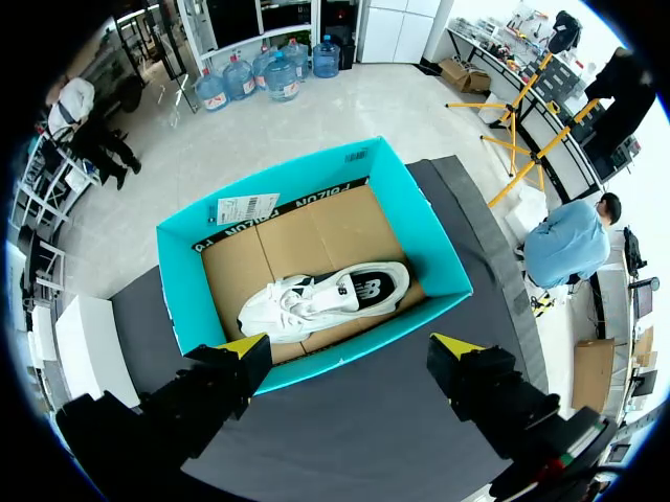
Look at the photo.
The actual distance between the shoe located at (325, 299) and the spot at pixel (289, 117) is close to 1738mm.
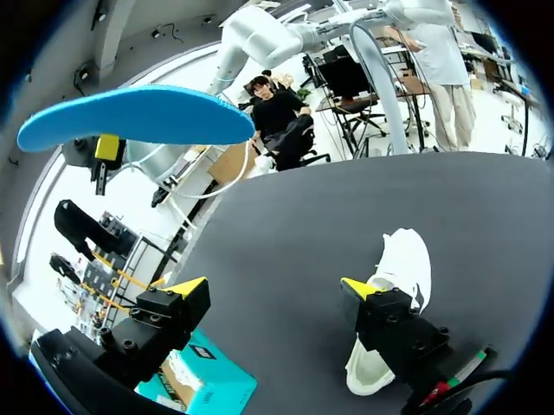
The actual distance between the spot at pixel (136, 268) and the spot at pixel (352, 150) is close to 3341mm.
